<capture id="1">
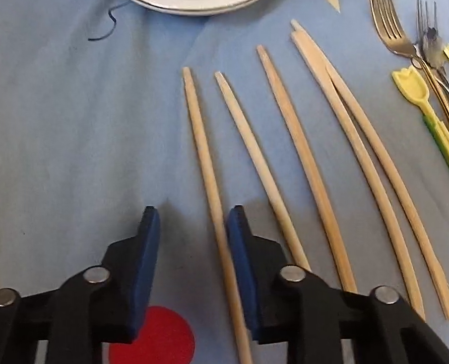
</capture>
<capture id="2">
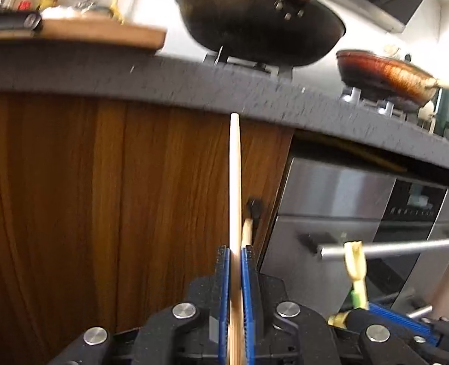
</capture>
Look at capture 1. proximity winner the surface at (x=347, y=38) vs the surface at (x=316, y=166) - the surface at (x=316, y=166)
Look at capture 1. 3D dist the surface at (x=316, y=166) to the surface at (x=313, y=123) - 0.02 m
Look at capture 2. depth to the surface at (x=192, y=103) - 0.25 m
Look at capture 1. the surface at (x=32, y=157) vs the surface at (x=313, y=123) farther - the surface at (x=313, y=123)
